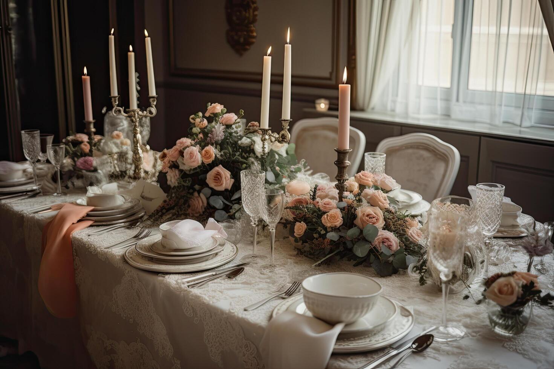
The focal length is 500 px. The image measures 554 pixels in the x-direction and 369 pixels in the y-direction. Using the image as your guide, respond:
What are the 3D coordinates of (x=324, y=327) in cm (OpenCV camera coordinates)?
(8, 25, 88)

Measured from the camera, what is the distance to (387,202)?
1.27m

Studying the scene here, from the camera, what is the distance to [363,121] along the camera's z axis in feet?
10.3

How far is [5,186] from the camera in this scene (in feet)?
6.25

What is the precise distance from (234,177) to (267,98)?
266 mm

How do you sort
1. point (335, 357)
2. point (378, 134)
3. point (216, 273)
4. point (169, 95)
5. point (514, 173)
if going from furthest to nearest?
point (169, 95) > point (378, 134) > point (514, 173) > point (216, 273) > point (335, 357)

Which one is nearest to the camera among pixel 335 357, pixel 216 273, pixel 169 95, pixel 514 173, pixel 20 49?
pixel 335 357

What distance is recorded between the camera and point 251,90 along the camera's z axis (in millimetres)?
3963

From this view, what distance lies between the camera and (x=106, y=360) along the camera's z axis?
1.43m

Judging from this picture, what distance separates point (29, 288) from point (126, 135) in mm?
752

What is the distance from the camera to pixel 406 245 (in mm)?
1236

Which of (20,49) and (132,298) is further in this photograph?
(20,49)

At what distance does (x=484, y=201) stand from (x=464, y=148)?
1593mm

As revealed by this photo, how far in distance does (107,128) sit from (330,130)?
110cm

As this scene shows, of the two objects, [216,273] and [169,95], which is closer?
[216,273]

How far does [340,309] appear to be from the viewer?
34.1 inches

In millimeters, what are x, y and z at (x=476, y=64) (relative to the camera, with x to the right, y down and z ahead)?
(1128, -680, 2844)

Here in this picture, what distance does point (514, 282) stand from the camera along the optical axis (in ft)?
2.93

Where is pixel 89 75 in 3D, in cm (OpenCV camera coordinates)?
(-156, -90, 418)

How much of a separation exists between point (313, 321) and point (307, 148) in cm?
180

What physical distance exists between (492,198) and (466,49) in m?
1.93

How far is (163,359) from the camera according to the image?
3.97 ft
